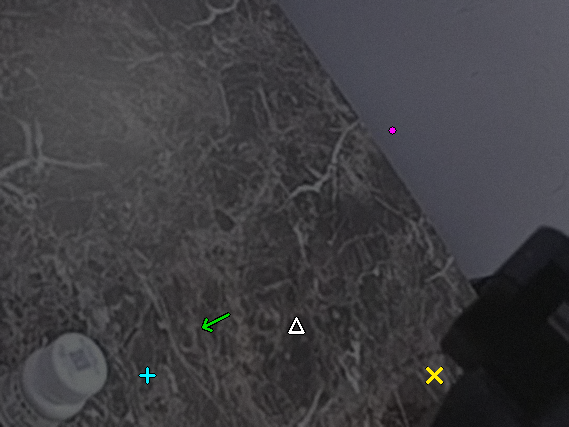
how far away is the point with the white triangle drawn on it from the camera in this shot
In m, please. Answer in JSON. {"answer_m": 0.463}
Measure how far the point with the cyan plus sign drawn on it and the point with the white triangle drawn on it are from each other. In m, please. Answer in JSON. {"answer_m": 0.137}
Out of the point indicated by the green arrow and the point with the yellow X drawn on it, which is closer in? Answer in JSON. {"answer": "point indicated by the green arrow"}
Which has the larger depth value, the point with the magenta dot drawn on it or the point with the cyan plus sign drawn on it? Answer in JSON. {"answer": "point with the magenta dot drawn on it"}
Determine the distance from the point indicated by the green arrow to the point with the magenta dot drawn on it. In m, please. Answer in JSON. {"answer_m": 0.441}
